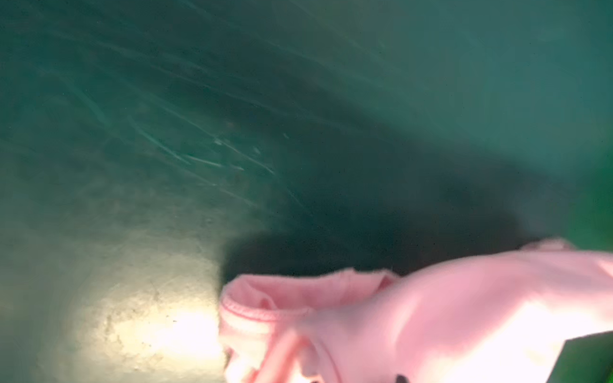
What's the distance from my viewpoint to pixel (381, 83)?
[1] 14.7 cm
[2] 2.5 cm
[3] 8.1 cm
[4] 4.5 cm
[1] 14.7 cm
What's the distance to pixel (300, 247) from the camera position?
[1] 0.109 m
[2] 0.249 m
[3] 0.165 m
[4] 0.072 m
[3] 0.165 m
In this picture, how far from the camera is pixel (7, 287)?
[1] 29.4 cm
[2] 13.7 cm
[2] 13.7 cm
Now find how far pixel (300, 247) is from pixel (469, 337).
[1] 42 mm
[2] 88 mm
[2] 88 mm
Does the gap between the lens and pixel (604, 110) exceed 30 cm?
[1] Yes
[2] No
[2] No
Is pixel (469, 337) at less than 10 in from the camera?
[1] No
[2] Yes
[2] Yes
